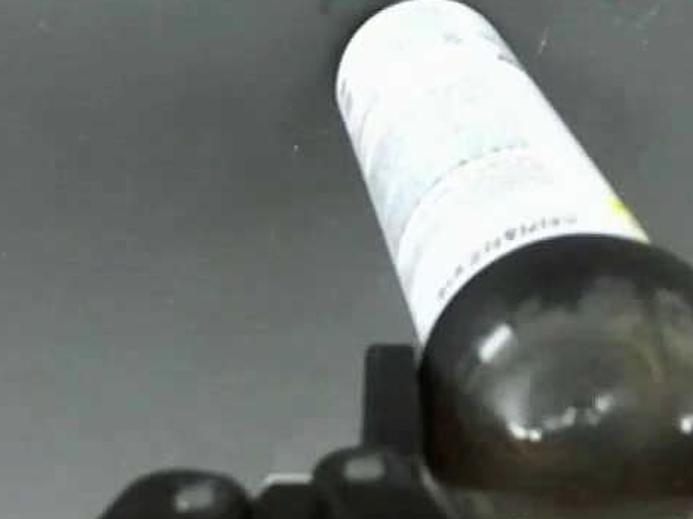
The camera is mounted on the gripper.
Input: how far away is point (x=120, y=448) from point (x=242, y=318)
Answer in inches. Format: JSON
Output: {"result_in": 2.8}
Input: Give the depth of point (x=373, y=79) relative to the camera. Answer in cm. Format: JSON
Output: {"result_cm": 26.9}
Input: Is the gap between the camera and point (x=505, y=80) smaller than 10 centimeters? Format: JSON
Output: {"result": false}
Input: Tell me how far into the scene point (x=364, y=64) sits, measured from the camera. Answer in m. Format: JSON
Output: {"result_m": 0.286}
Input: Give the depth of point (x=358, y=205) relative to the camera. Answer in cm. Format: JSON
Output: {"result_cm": 35.5}
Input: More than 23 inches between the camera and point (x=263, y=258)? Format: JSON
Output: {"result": false}
